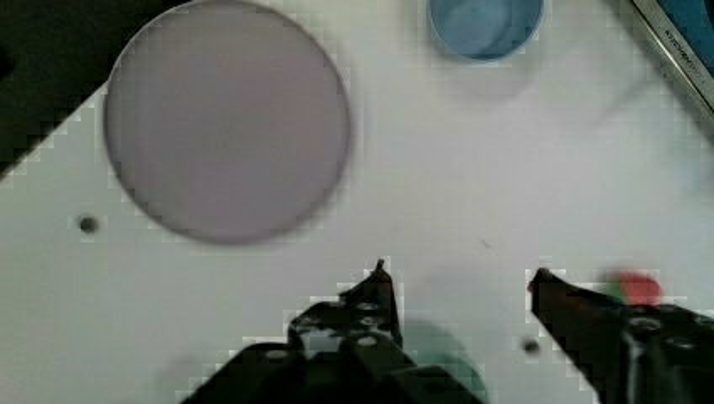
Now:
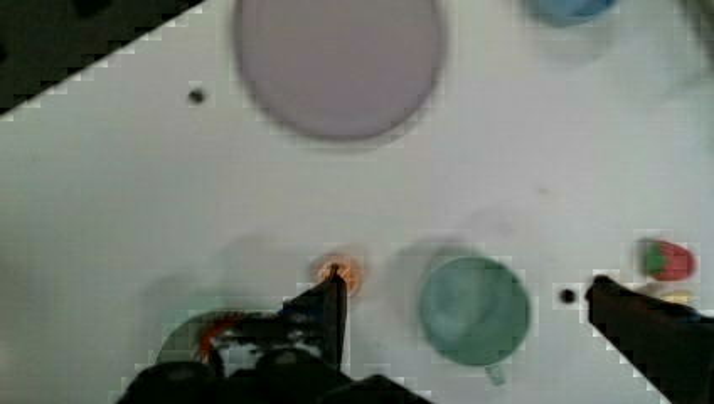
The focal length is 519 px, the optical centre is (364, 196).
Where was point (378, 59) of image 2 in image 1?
out of view
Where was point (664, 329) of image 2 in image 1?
on the gripper
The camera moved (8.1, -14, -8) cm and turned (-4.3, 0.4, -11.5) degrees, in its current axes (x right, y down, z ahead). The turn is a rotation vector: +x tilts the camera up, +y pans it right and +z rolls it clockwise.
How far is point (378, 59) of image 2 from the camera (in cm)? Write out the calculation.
Same point in image 1: out of view, so can't triangulate
Depth ≈ 58.4 cm
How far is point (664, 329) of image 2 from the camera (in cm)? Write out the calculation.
Same point in image 1: it moves with the camera, so can't triangulate
Depth ≈ 13.4 cm
